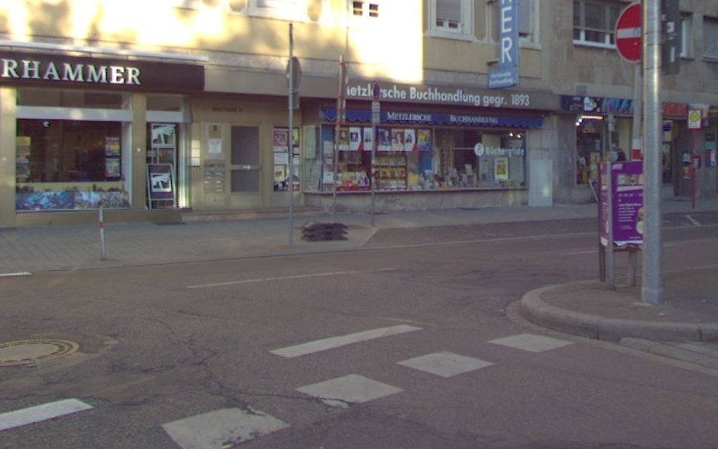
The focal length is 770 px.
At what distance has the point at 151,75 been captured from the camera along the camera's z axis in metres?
17.1

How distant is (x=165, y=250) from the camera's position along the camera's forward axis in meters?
13.8

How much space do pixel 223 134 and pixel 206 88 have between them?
1.97 metres

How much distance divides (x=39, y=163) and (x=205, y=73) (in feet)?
20.6

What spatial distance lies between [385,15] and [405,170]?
4.38 meters

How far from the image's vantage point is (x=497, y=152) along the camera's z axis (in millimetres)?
23257

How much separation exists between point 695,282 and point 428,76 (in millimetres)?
14601

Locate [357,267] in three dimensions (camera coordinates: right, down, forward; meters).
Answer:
(-0.01, 0.60, 11.34)

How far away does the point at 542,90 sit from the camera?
79.3 ft

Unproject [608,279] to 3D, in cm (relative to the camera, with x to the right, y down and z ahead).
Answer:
(310, 67, 956)

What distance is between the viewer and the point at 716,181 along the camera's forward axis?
29.1 meters

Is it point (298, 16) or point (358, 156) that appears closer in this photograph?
point (298, 16)

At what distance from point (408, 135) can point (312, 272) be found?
37.9 feet

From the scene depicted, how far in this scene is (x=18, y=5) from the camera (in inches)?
639

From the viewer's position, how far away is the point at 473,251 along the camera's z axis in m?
13.9

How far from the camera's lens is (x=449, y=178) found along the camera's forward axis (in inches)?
924

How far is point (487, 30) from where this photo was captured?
75.2ft

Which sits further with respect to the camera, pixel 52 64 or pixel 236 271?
pixel 52 64

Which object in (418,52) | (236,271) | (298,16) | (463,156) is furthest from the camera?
(463,156)

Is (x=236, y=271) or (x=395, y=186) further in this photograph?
(x=395, y=186)

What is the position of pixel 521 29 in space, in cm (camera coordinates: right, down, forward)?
(518, -599, 2389)

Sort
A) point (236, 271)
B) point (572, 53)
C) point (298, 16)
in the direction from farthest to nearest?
point (572, 53) > point (298, 16) > point (236, 271)

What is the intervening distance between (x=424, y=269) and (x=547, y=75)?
599 inches
